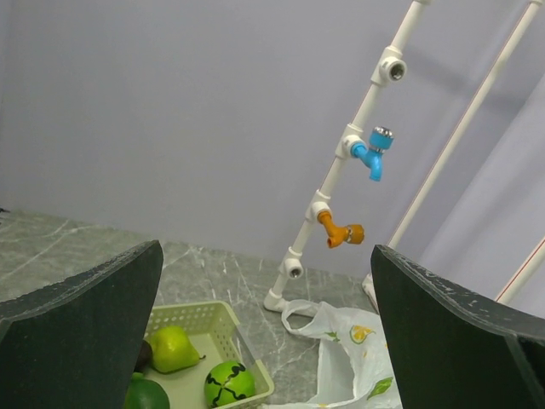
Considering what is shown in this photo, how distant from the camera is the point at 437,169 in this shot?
990 mm

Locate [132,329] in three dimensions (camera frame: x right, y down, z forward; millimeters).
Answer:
(-46, 41, 121)

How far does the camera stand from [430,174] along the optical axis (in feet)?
3.292

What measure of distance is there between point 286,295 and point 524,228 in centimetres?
64.2

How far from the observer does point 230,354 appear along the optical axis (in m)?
0.684

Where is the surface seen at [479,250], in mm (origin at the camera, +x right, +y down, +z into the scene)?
(590, 130, 1025)

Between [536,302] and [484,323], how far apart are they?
1.002 meters

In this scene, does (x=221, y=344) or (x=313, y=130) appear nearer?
(x=221, y=344)

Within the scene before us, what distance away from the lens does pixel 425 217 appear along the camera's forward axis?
1140 millimetres

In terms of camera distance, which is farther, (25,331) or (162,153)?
(162,153)

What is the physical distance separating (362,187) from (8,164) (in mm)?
864

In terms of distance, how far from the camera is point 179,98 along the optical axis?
0.817m

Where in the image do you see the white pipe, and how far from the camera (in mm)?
(391, 66), 626 mm

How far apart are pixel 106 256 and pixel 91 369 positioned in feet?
2.653

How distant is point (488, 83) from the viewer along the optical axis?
0.912m

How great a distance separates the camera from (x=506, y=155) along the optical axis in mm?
1025

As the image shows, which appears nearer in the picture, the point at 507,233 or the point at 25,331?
the point at 25,331

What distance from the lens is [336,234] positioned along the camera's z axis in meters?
0.681
